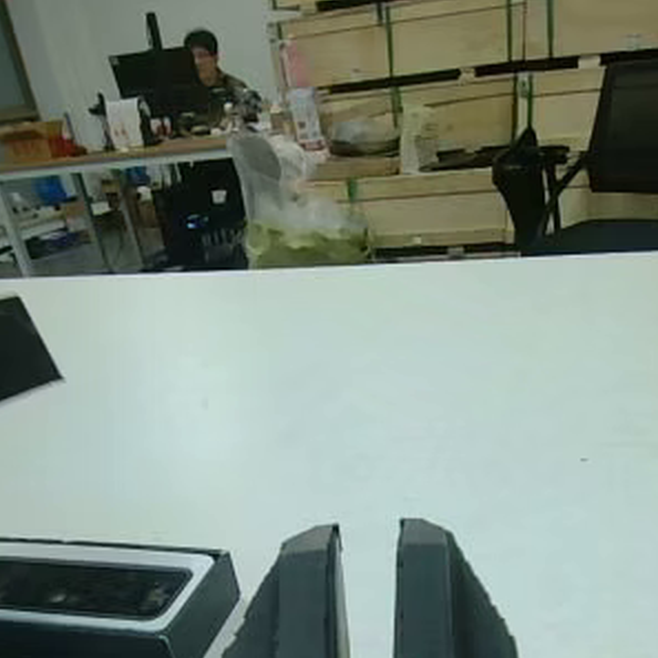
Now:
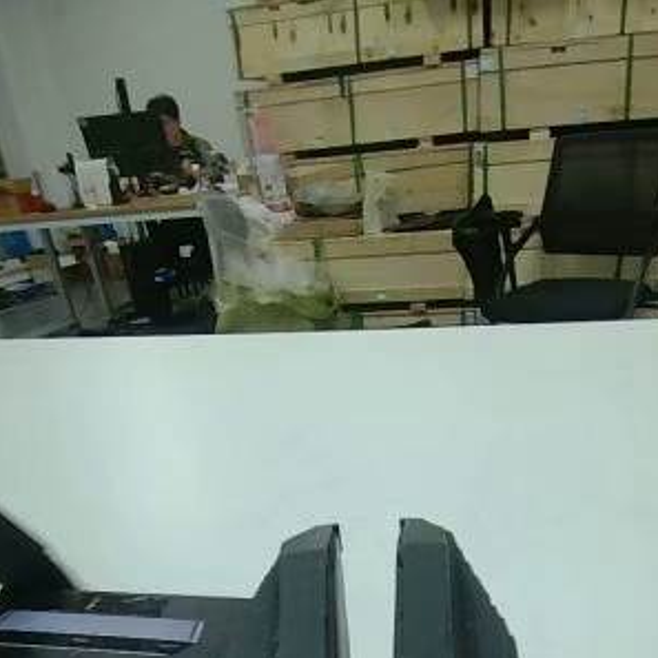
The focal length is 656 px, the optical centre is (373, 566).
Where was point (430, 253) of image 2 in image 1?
[470, 193]
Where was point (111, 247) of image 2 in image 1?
[144, 192]
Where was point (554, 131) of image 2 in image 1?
[605, 59]
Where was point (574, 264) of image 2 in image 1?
[623, 204]
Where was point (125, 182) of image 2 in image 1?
[156, 123]
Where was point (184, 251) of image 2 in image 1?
[218, 196]
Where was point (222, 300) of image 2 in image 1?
[253, 245]
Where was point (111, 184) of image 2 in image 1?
[143, 126]
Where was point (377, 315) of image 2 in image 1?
[413, 260]
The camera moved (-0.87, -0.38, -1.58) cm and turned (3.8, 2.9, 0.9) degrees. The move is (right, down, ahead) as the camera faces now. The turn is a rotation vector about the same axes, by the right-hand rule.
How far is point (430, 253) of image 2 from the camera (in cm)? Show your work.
Match in image 1: (470, 193)
Lens distortion: small
Corrected for the turn = (470, 193) rotated by (-3.8, -2.9, -0.9) degrees = (428, 249)
Parallax in y = 249 − 253 = -4 px, too small to triangulate
Depth ≈ 251.2 cm
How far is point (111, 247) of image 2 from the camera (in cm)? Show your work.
Match in image 1: (144, 192)
Lens distortion: small
Corrected for the turn = (144, 192) rotated by (-3.8, -2.9, -0.9) degrees = (109, 245)
Parallax in x = 109 − 111 = -2 px, too small to triangulate
Depth ≈ 365.6 cm
